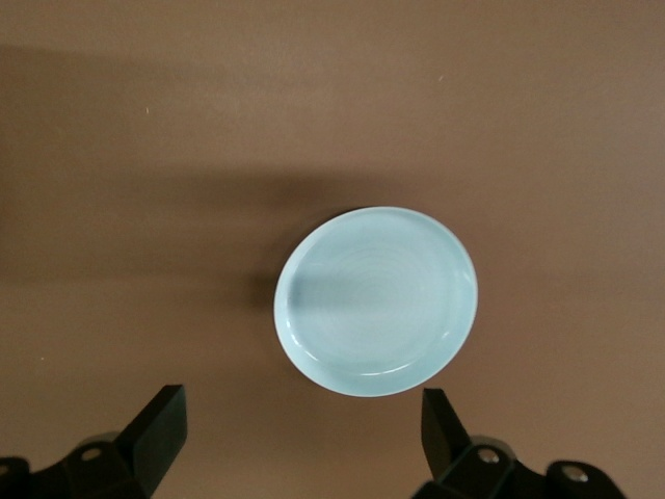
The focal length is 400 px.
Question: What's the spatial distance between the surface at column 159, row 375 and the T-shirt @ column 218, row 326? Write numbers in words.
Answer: not in this picture

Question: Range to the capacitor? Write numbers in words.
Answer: capacitor not found

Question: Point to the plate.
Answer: column 376, row 300

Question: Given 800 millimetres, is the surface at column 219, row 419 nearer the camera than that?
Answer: yes

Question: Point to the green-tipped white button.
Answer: not found

